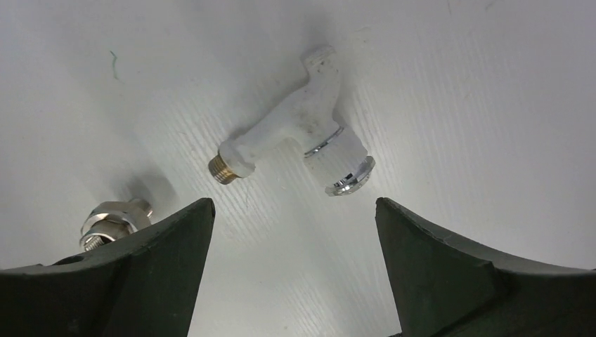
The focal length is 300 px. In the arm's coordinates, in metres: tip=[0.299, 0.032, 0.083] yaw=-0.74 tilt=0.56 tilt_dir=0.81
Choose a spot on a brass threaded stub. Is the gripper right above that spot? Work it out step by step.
Brass threaded stub: at (220, 170)
Going straight down, the gripper lands at: (293, 160)
Error right in the image ≈ -0.047 m
Error up in the image ≈ 0.001 m
Image right, in the arm's axes = (cos(yaw), sin(yaw)) = (cos(-0.74), sin(-0.74)) = (0.738, -0.674)
Image up, in the arm's axes = (-sin(yaw), cos(yaw)) = (0.674, 0.738)
Move = error right × image right + error up × image up = -0.047 × (0.738, -0.674) + 0.001 × (0.674, 0.738) = (-0.034, 0.032) m
Goal = tip + move = (0.299, 0.032) + (-0.034, 0.032) = (0.265, 0.064) m
Length of the move = √((-0.034)² + 0.032²) = 0.047 m
Lined up (within 0.02 m)? 0.047 ≥ 0.02, so no
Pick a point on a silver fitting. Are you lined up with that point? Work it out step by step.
Silver fitting: at (119, 217)
Going straight down, the gripper lands at: (293, 160)
Error right in the image ≈ -0.111 m
Error up in the image ≈ -0.025 m
Image right, in the arm's axes = (cos(yaw), sin(yaw)) = (cos(-0.74), sin(-0.74)) = (0.738, -0.674)
Image up, in the arm's axes = (-sin(yaw), cos(yaw)) = (0.674, 0.738)
Move = error right × image right + error up × image up = -0.111 × (0.738, -0.674) + (-0.025) × (0.674, 0.738) = (-0.099, 0.056) m
Goal = tip + move = (0.299, 0.032) + (-0.099, 0.056) = (0.200, 0.088) m
Length of the move = √((-0.099)² + 0.056²) = 0.114 m
Lined up (within 0.02 m)? 0.114 ≥ 0.02, so no
